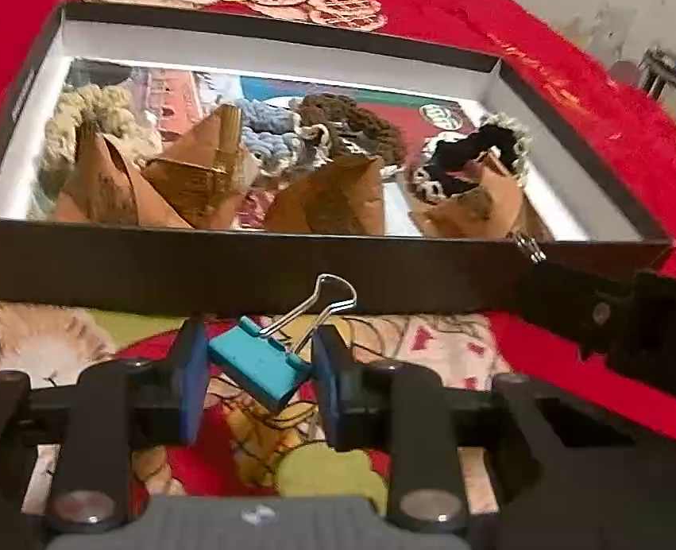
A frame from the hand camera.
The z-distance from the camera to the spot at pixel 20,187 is 0.227 m.
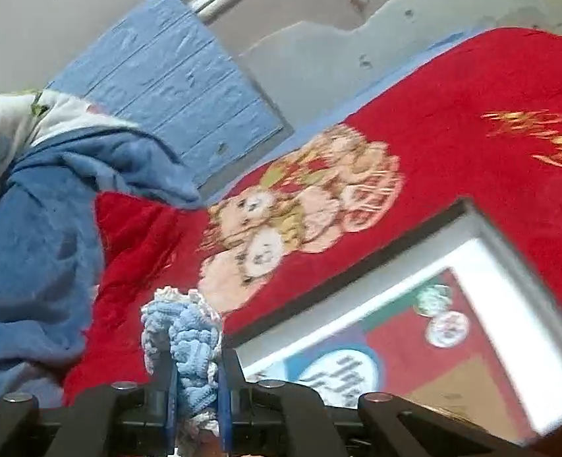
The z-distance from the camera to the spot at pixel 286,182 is 0.715 m.
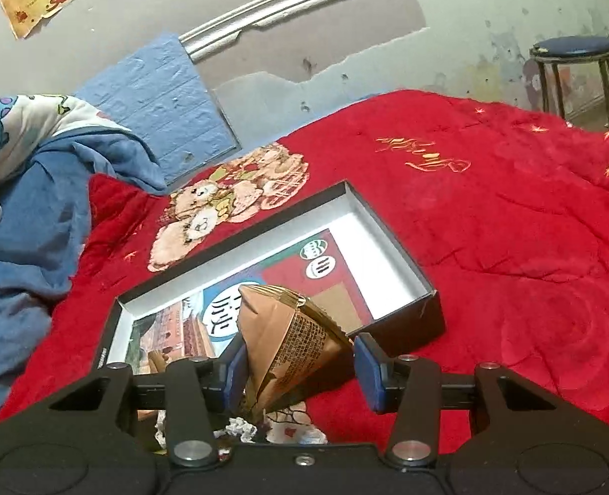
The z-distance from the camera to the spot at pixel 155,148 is 1.006 m.
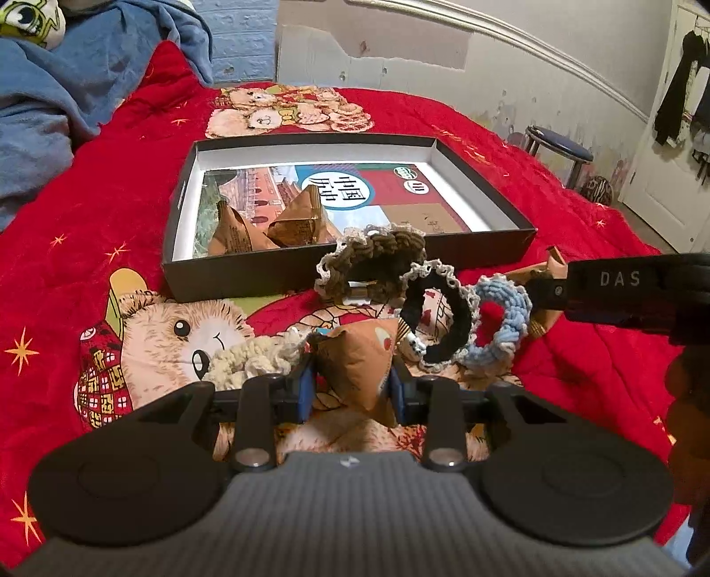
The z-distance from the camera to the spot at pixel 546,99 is 1.244 m.
